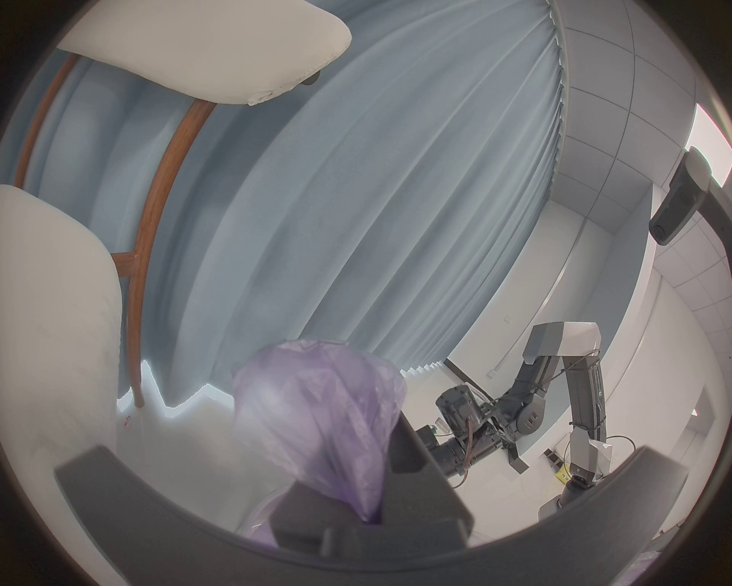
Which one is more distant from the lens: the point at column 383, row 317 or the point at column 236, row 173?
=> Measured from the camera, the farther of the point at column 383, row 317 and the point at column 236, row 173 is the point at column 383, row 317.
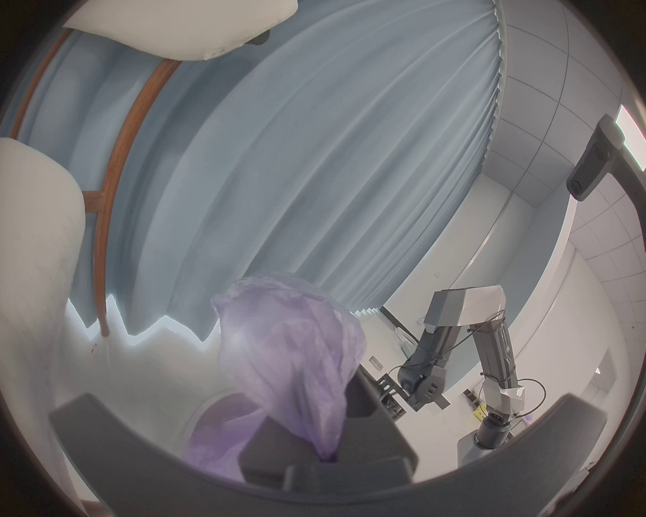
Which one is more distant from the lens: the point at column 235, row 124 or the point at column 426, row 242?
=> Measured from the camera, the farther of the point at column 235, row 124 and the point at column 426, row 242 is the point at column 426, row 242.
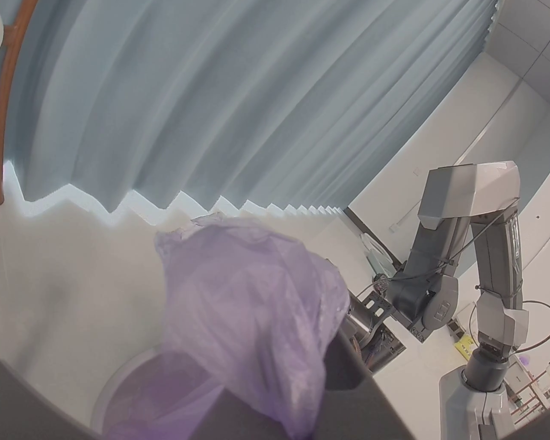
Which one is more distant from the lens: the point at column 223, row 121 or the point at column 149, row 32?
=> Measured from the camera, the farther of the point at column 223, row 121 and the point at column 149, row 32 is the point at column 223, row 121.
